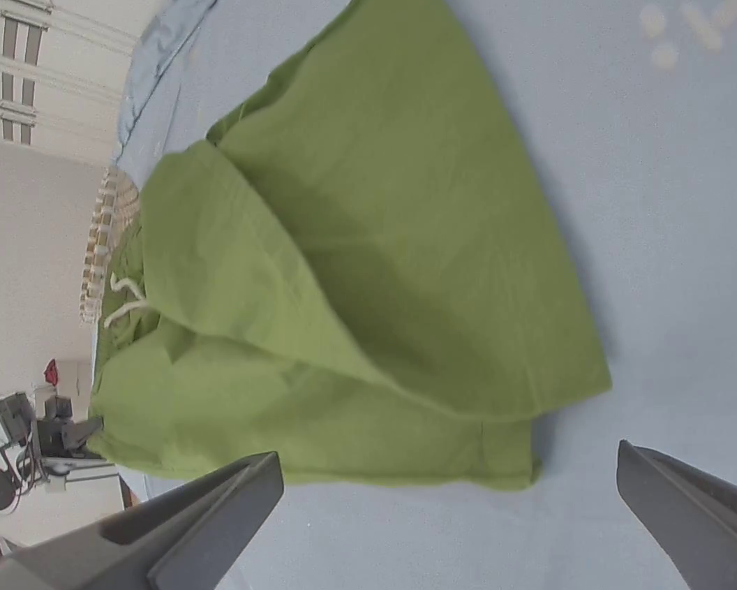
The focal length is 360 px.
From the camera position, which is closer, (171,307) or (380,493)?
(380,493)

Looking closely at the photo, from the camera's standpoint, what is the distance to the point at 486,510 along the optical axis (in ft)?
0.402

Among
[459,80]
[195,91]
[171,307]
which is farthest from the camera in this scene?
[195,91]

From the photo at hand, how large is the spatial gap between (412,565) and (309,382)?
101 millimetres

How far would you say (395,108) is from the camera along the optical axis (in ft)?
0.530

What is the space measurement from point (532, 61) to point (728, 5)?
0.274ft

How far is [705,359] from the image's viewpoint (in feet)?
0.250

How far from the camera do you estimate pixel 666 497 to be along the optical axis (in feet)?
0.181

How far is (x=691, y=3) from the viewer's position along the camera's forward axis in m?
0.075

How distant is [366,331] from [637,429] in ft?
0.374

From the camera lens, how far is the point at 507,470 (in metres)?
0.114

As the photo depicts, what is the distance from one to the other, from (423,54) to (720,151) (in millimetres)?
134

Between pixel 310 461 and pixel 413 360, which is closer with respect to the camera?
pixel 413 360

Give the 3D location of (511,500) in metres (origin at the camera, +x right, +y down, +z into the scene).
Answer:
(0.050, 0.077, 0.116)

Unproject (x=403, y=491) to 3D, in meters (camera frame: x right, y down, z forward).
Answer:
(0.013, 0.088, 0.151)

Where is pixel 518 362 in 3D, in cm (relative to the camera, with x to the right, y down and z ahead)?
(5.0, 2.4, 11.6)

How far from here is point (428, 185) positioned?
0.483ft

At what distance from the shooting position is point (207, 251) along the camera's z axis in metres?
0.223

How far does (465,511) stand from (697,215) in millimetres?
137

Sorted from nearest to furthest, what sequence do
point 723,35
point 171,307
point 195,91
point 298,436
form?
point 723,35 → point 298,436 → point 171,307 → point 195,91

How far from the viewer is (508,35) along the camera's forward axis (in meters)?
0.132

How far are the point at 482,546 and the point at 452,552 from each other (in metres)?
0.016

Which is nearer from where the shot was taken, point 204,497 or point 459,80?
point 204,497
